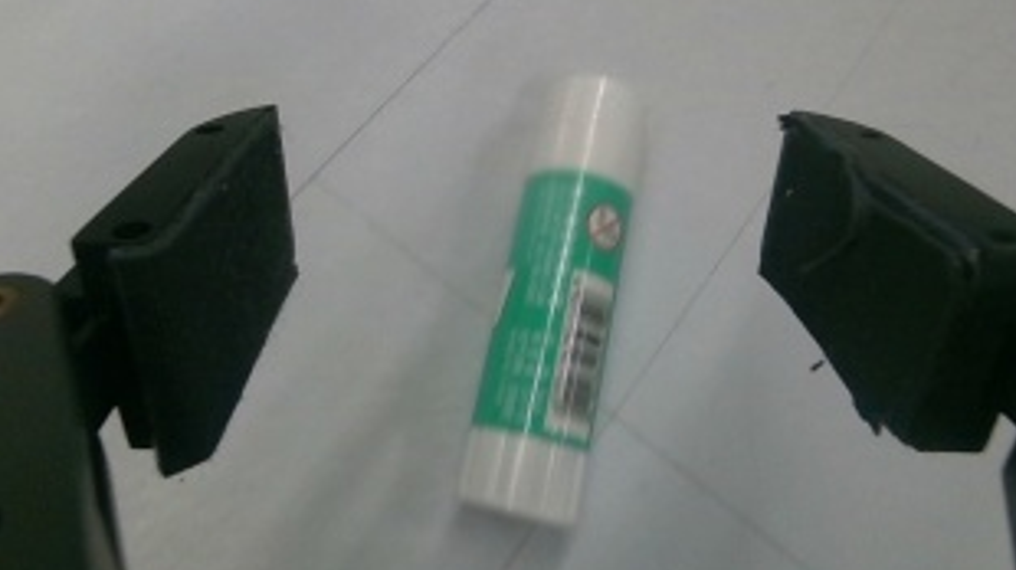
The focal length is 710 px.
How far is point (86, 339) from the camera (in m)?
0.072
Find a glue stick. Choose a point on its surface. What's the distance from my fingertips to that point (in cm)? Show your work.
Where the fingertips would meet: pixel (513, 192), depth: about 10.8 cm
Glue stick: pixel (545, 352), depth: about 13.8 cm
Forward = object depth - fingertip depth = 13.8 - 10.8 = 3.0 cm
Right of the fingertips: about 0.8 cm
Down from the fingertips: about 3.0 cm
Distance = sqrt(forward^2 + right^2 + down^2) = sqrt(3.0^2 + 0.8^2 + 3.0^2) = 4.3 cm
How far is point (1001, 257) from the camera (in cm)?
6.8
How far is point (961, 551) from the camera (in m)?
0.152
